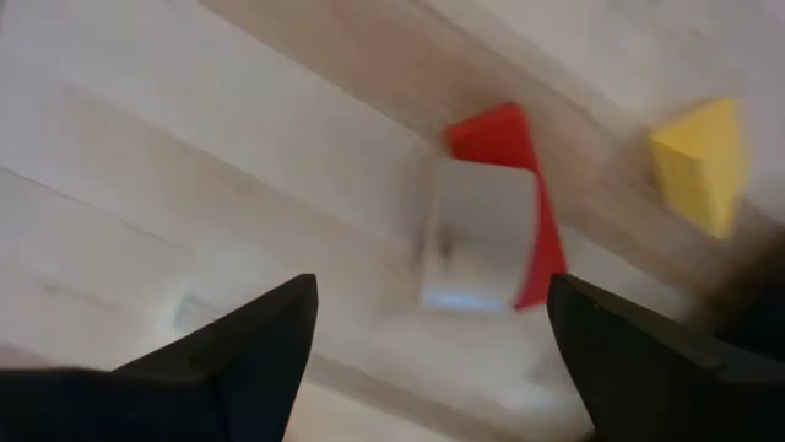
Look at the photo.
width (the yellow block at (696, 145)) - 34 mm
the yellow block at (696, 145) distance from lens - 137 mm
